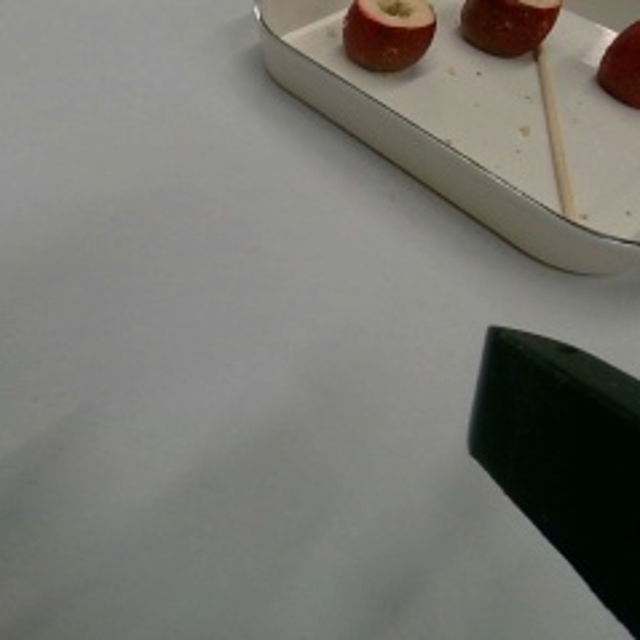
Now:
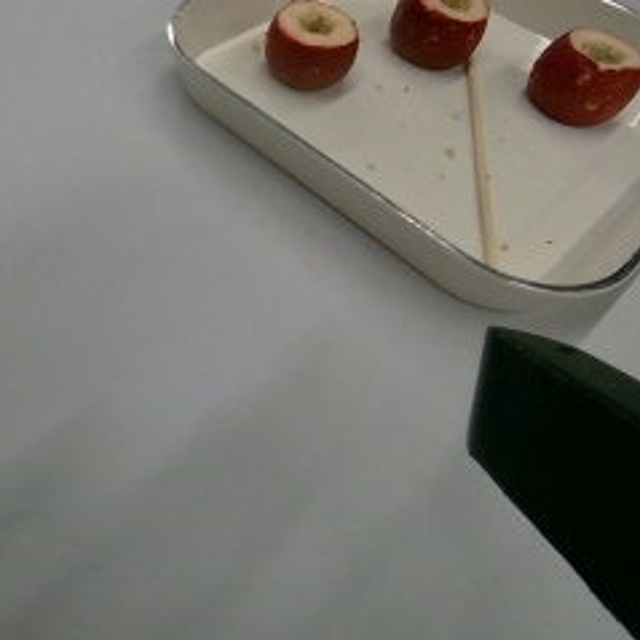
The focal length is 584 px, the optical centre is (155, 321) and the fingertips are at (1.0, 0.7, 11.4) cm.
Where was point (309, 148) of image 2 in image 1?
[393, 114]
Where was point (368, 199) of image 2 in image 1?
[454, 162]
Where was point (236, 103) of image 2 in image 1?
[321, 74]
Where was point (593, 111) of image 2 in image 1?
out of view
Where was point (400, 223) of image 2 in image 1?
[487, 184]
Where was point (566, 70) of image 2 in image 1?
out of view
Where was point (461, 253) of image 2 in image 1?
[551, 210]
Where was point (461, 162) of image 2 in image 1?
[536, 140]
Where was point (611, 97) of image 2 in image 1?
out of view
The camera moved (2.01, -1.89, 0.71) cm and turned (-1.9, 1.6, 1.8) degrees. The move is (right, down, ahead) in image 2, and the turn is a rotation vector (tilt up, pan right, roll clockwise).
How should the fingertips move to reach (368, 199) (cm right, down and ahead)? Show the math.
Same point in image 1: (454, 162)
Lens distortion: small
Corrected for the turn = (454, 162) rotated by (1.9, -1.6, -1.8) degrees = (431, 134)
Parallax in y = 134 - 199 = -65 px
Pixels from centre = 134 - 321 = -187 px
Depth = (focal length × move down - pixels from centre × move ahead) / parallax = (584 × (-1.89) - (-187) × 0.71) / (-65) = (-1103.76 - (-132.77)) / (-65) = -970.99 / (-65) = 14.9 cm
Right of the camera = (x - centre x) × depth / focal length = (368 - 155) × 14.9 / 584 = 5.4 cm
Down from the camera = (y - centre y) × depth / focal length = (199 - 321) × 14.9 / 584 = -3.1 cm
From the fingertips = (right, down, depth) - fingertips = (5.4, -3.1, 14.9) - (1.0, 0.7, 11.4) = (4.4, -3.8, 3.5) cm
Between the fingers? no
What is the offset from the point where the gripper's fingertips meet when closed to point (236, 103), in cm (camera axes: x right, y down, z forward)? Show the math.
Same point in image 1: (321, 74)
Lens distortion: small
Corrected for the turn = (321, 74) rotated by (1.9, -1.6, -1.8) degrees = (298, 48)
Parallax in x = 298 - 236 = 62 px
Pixels from centre = 298 - 155 = 143 px
Depth = (focal length × move right - pixels from centre × move ahead) / parallax = (584 × 2.01 - 143 × 0.71) / 62 = (1173.84 - 101.53) / 62 = 1072.31 / 62 = 17.3 cm
Right of the camera = (x - centre x) × depth / focal length = (236 - 155) × 17.3 / 584 = 2.4 cm
Down from the camera = (y - centre y) × depth / focal length = (103 - 321) × 17.3 / 584 = -6.5 cm
From the fingertips = (right, down, depth) - fingertips = (2.4, -6.5, 17.3) - (1.0, 0.7, 11.4) = (1.4, -7.2, 5.9) cm
Between the fingers? no
